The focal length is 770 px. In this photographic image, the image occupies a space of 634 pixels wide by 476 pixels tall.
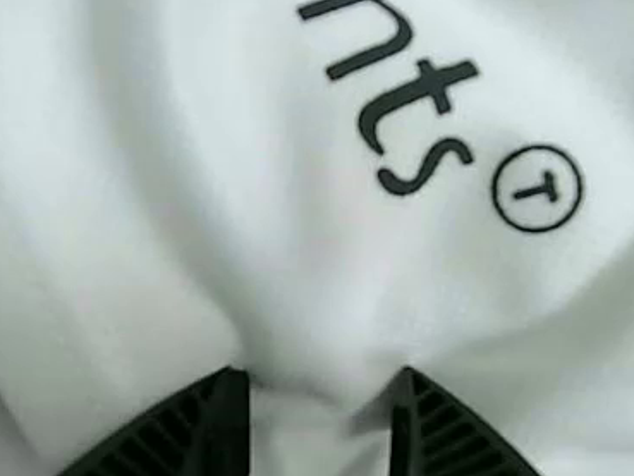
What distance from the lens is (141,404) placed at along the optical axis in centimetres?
14.4

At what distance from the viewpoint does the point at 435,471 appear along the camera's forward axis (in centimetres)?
11.4

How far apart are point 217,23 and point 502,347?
81mm

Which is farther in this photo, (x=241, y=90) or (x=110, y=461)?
(x=241, y=90)

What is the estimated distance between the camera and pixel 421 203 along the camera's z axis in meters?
0.15

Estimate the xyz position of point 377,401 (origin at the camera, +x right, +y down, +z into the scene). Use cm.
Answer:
(1.2, 3.2, 15.1)

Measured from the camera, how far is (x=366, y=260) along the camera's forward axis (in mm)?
149

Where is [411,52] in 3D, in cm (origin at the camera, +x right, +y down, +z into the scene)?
(1.7, -3.4, 14.7)

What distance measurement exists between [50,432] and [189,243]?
44 millimetres

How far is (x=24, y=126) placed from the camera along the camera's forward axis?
137mm

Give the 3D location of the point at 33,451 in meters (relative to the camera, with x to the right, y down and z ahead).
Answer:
(-0.054, 0.041, 0.144)

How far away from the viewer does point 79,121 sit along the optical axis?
140 millimetres

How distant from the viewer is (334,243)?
0.15 meters

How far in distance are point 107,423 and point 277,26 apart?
8.0cm

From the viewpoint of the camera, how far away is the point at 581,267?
0.500 feet

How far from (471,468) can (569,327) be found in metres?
0.05

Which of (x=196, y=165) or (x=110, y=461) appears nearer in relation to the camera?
(x=110, y=461)

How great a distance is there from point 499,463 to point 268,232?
5.8cm

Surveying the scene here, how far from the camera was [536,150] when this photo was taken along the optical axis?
15.1cm

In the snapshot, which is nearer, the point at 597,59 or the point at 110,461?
the point at 110,461

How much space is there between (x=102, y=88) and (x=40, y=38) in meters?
0.01
